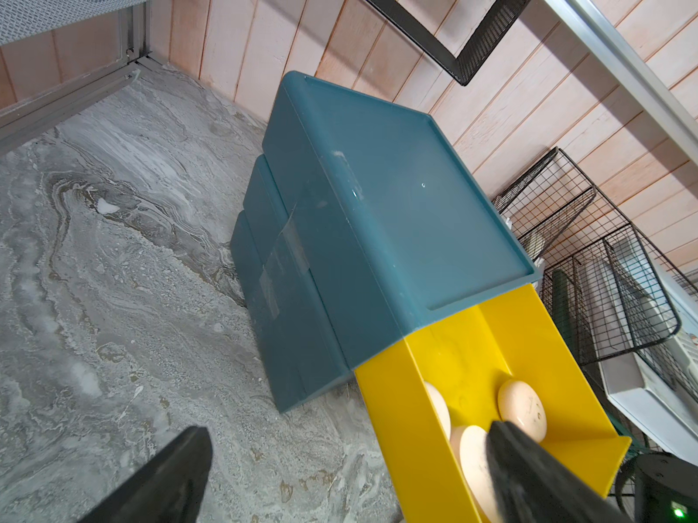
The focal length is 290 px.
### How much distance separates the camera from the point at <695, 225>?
59.7 centimeters

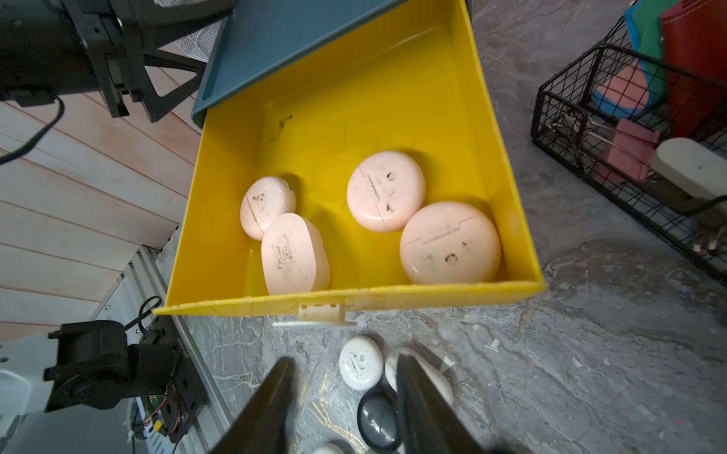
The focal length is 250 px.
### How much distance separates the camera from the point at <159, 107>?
24.4 centimeters

